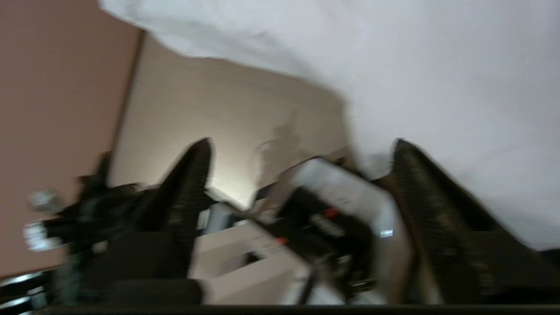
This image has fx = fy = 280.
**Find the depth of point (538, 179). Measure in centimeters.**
28.5 cm

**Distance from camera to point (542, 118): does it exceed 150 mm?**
Yes

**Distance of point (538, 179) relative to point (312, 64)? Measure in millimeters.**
333 mm

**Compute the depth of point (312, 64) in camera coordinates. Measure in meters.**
0.473 m

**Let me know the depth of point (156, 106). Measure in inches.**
75.2 in

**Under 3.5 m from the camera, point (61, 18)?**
Yes

